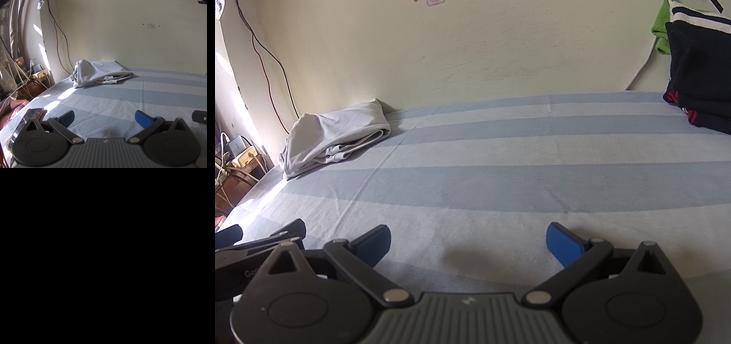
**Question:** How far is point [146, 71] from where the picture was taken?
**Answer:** about 39.5 centimetres

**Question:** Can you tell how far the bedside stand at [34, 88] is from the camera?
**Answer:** about 44.3 centimetres

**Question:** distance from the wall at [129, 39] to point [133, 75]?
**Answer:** about 19.5 centimetres

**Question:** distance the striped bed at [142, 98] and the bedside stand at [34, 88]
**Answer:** about 54.5 centimetres

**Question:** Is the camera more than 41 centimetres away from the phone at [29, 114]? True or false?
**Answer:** false

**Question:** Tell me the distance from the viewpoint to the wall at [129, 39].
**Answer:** about 40.4 centimetres

